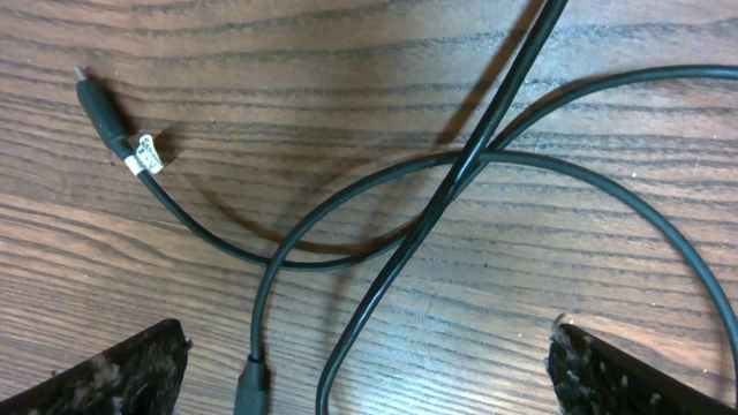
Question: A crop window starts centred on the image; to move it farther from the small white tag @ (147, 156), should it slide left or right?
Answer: right

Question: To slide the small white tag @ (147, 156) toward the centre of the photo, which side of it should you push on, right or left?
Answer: left

